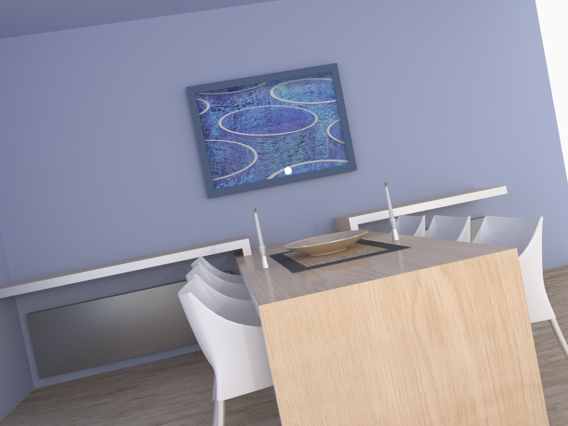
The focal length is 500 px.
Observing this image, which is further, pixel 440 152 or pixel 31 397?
pixel 440 152

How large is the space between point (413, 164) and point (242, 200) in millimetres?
1502

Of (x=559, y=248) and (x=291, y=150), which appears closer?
(x=291, y=150)

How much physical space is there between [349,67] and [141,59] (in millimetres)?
1710

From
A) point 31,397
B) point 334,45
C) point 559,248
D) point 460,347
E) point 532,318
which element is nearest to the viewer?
point 460,347

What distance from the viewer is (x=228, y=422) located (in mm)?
2547

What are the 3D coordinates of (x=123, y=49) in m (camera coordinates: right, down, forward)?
(-1.27, -1.30, 3.95)

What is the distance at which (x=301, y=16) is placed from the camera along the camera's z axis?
4.14m

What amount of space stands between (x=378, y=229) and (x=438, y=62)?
1.54m

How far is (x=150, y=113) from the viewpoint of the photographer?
3.98 metres

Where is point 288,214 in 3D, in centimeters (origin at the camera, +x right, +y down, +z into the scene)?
(3, 1, 413)

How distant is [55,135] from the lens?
388cm

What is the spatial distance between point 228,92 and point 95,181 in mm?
1262

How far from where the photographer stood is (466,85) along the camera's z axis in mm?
4348

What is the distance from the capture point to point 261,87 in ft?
13.2

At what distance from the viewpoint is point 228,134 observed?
3.99m

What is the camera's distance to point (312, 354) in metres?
1.77

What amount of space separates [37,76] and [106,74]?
51 cm

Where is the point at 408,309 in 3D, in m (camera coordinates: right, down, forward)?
(0.46, 0.36, 1.82)

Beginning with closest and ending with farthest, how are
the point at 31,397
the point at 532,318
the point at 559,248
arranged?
the point at 532,318
the point at 31,397
the point at 559,248

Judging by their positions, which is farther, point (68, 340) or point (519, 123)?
point (519, 123)

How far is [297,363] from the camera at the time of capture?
1767mm

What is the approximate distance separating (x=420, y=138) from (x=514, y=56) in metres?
1.15
